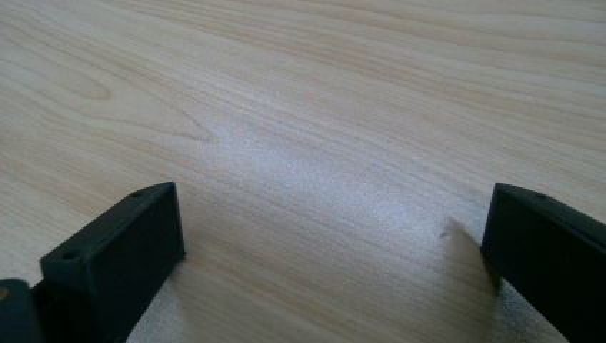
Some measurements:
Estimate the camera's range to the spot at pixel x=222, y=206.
About 10.4 cm.
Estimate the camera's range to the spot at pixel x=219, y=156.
About 11.3 cm.
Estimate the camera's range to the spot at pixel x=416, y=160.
About 11.2 cm.
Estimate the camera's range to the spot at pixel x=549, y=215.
About 6.6 cm.
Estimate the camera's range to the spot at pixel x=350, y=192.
About 10.7 cm.
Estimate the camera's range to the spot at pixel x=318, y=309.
About 9.1 cm.
